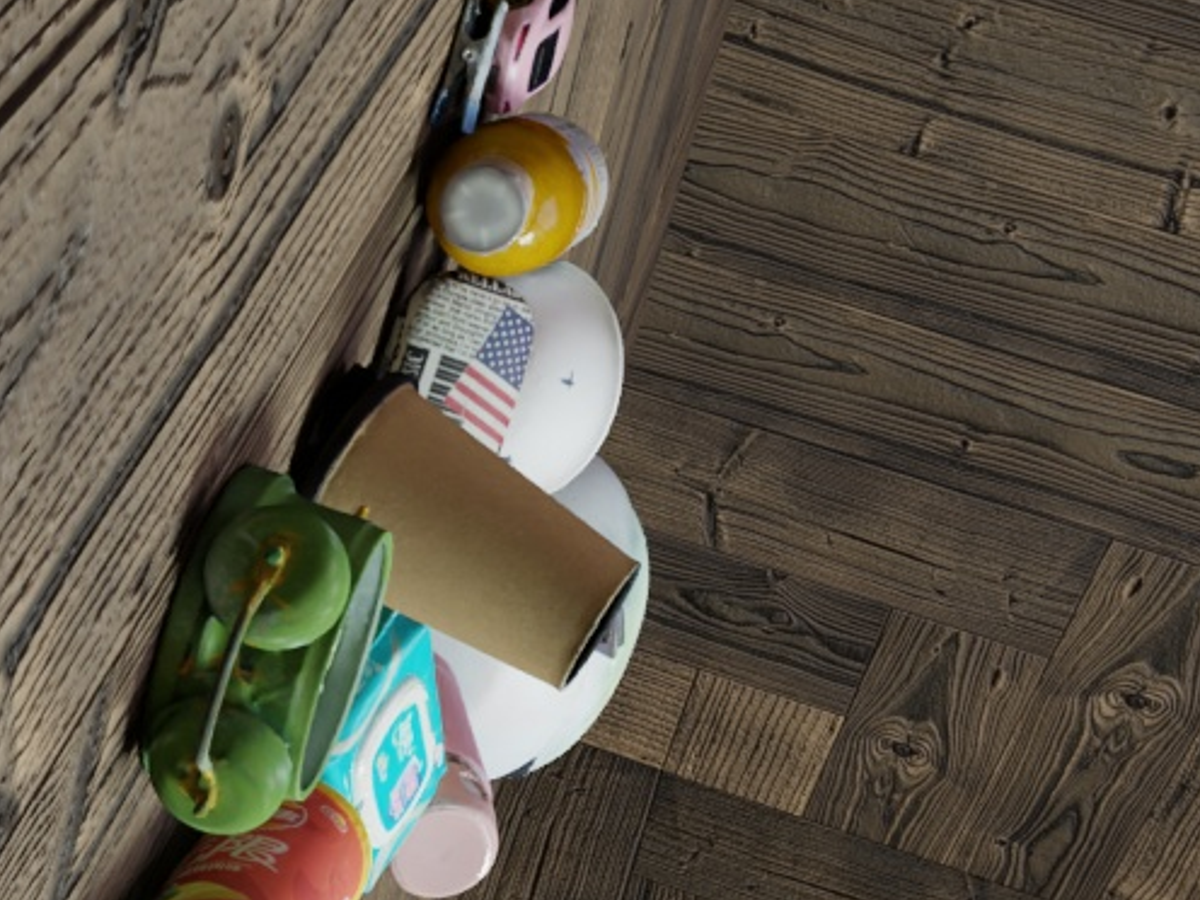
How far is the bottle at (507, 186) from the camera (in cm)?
98.8
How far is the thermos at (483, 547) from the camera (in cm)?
89.1
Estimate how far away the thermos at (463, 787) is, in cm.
117.1
